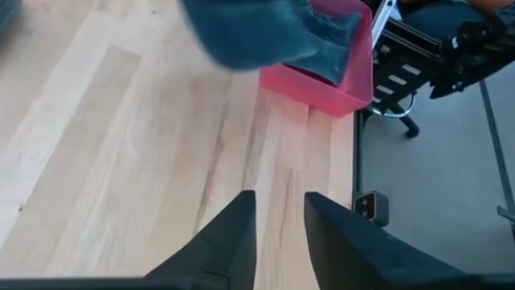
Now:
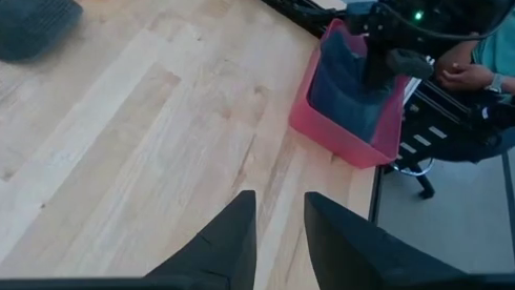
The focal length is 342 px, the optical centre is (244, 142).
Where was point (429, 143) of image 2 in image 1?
[404, 82]
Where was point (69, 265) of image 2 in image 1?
[60, 262]
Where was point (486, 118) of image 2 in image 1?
[456, 47]
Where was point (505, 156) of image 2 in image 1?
[482, 82]
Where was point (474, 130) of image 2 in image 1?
[446, 61]
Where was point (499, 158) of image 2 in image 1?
[477, 85]
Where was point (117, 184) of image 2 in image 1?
[93, 174]
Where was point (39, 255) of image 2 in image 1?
[27, 258]
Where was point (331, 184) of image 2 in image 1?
[311, 137]
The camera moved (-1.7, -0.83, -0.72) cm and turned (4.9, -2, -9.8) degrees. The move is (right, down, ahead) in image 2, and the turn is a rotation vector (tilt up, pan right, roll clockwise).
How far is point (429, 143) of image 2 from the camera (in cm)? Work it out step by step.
In image 1: (404, 82)
Lens distortion: small
Corrected for the turn = (404, 82) rotated by (-4.9, 2, 9.8) degrees = (423, 140)
Shift in x = 423 - 429 = -6 px, too small to triangulate
Estimated depth ≈ 83.7 cm
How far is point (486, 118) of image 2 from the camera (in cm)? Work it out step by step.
In image 1: (456, 47)
Lens distortion: small
Corrected for the turn = (456, 47) rotated by (-4.9, 2, 9.8) degrees = (480, 114)
Shift in x = 480 - 486 = -6 px, too small to triangulate
Estimated depth ≈ 75.8 cm
